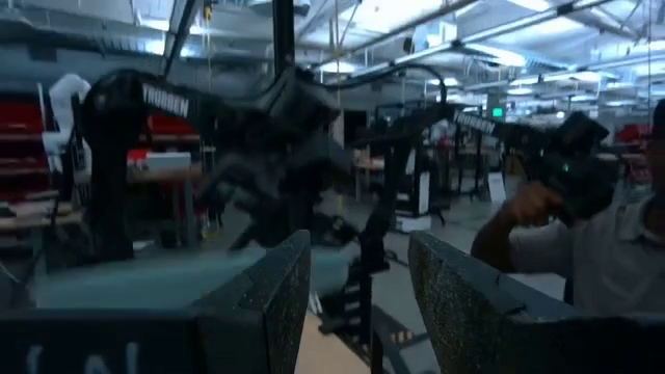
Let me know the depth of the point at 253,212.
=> 0.32 metres
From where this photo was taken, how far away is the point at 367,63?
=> 5.36 metres
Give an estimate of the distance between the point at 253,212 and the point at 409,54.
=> 5.56 metres
